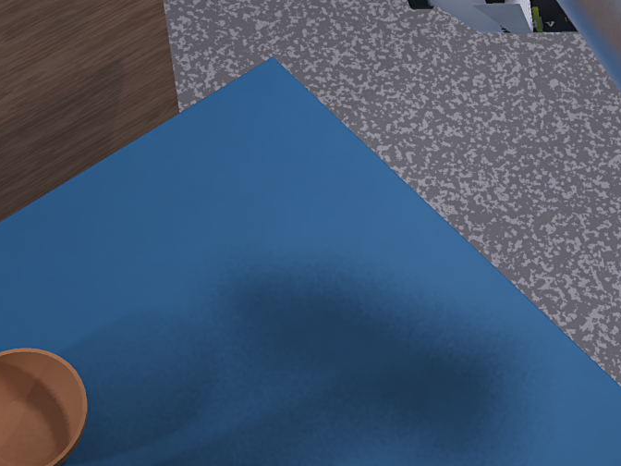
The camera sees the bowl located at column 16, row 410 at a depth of 0.7 meters.
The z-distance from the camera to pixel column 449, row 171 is 1.8 meters.
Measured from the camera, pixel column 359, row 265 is 0.8 meters away.
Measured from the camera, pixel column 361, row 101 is 1.9 meters away.
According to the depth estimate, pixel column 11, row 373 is 0.7 meters from the camera.
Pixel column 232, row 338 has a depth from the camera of 0.8 meters.
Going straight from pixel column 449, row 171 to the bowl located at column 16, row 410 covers 1.2 meters.
